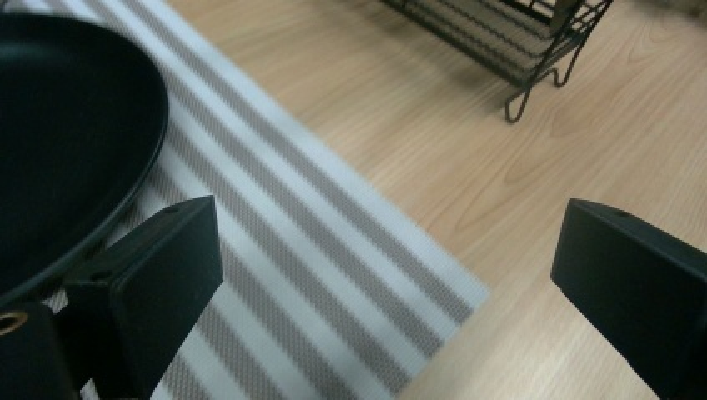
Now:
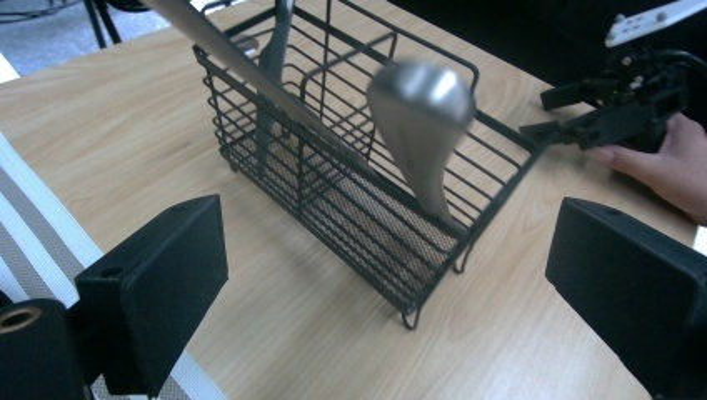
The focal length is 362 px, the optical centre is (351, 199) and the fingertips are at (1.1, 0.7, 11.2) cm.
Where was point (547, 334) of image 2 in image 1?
[657, 142]
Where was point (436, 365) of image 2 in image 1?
[537, 155]
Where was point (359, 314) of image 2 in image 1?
[459, 106]
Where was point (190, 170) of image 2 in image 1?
out of view
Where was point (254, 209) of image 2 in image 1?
[350, 20]
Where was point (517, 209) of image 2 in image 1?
[622, 43]
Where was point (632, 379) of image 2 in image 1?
out of view
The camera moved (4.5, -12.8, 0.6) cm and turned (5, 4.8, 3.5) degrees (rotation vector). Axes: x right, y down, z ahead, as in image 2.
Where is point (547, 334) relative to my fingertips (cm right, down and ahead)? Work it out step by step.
Same point in image 1: (657, 142)
Lens distortion: small
Corrected for the turn = (657, 142) rotated by (-5, -4.8, -3.5) degrees = (603, 160)
Parallax in y = 160 - 334 = -174 px
Pixels from centre = 160 - 199 = -39 px
Depth = (focal length * move down - pixels from centre * move ahead) / parallax = (362 * (-12.8) - (-39) * 0.6) / (-174) = (-4633.6 - (-23.4)) / (-174) = -4610.2 / (-174) = 26.5 cm
Right of the camera ≈ 14.5 cm
Down from the camera ≈ 10.0 cm
Offset = (right, down, depth) - fingertips = (14.5, 10.0, 26.5) - (1.1, 0.7, 11.2) = (13.4, 9.3, 15.3) cm
Between the fingers? no
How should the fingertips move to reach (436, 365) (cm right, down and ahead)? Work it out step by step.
Same point in image 1: (537, 155)
Lens distortion: small
Corrected for the turn = (537, 155) rotated by (-5, -4.8, -3.5) degrees = (497, 178)
Parallax in y = 178 - 365 = -187 px
Pixels from centre = 178 - 199 = -21 px
Depth = (focal length * move down - pixels from centre * move ahead) / parallax = (362 * (-12.8) - (-21) * 0.6) / (-187) = (-4633.6 - (-12.6)) / (-187) = -4621 / (-187) = 24.7 cm
Right of the camera = (x - centre x) * depth / focal length = (436 - 351) * 24.7 / 362 = 5.8 cm
Down from the camera = (y - centre y) * depth / focal length = (365 - 199) * 24.7 / 362 = 11.3 cm
Offset = (right, down, depth) - fingertips = (5.8, 11.3, 24.7) - (1.1, 0.7, 11.2) = (4.7, 10.6, 13.5) cm
Between the fingers? no
